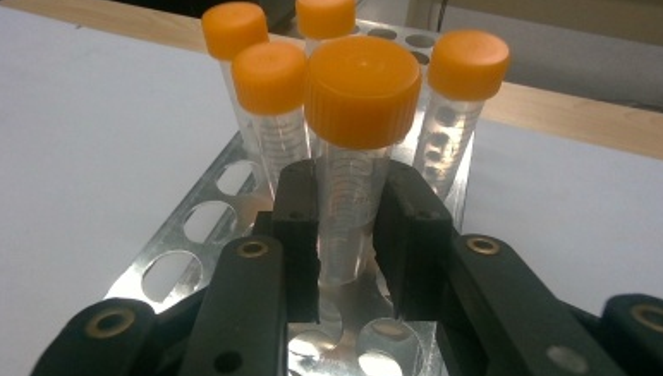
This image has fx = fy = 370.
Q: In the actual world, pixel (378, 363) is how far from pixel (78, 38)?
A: around 17.2 in
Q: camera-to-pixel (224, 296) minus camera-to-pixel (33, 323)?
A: around -4.6 in
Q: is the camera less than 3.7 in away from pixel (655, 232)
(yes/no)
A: no
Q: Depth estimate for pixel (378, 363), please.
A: around 3.9 in
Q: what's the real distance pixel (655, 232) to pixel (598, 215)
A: around 1.2 in
